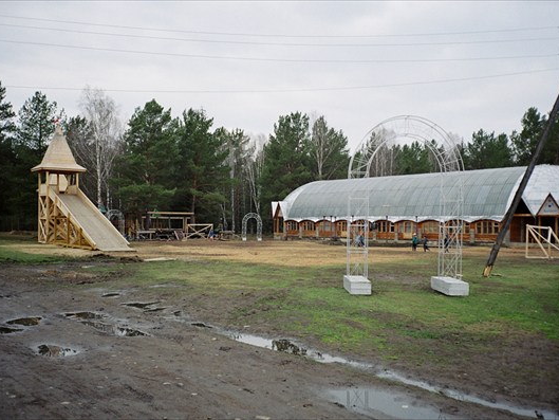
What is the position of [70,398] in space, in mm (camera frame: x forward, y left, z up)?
(6131, 2639, -2373)

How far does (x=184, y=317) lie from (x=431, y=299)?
7.01 meters

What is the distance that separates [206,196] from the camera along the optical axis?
2053 inches

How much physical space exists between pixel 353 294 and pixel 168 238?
37.1 metres

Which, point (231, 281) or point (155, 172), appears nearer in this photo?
point (231, 281)

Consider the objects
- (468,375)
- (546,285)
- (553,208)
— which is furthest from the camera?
(553,208)

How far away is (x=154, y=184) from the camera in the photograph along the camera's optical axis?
50533mm

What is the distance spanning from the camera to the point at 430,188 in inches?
1857

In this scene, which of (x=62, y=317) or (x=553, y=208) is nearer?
(x=62, y=317)

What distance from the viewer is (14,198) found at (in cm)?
4777

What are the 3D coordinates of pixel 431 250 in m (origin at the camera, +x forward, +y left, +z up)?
(38.56, -12.27, -3.24)

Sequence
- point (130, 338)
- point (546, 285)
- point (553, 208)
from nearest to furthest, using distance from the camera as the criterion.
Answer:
point (130, 338)
point (546, 285)
point (553, 208)

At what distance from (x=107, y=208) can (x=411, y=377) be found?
48026 millimetres

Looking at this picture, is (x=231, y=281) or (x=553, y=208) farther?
(x=553, y=208)

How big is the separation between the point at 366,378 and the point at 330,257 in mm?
22666

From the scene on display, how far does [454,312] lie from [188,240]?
38.8 metres

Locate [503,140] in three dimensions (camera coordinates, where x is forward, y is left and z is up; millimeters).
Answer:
(65124, -30590, 9525)

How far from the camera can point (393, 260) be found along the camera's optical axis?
27603 mm

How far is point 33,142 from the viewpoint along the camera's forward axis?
51651 millimetres

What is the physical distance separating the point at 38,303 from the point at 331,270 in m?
12.3

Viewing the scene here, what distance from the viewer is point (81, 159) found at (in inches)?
2104

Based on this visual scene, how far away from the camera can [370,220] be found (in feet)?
164

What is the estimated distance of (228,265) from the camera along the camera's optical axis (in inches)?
945
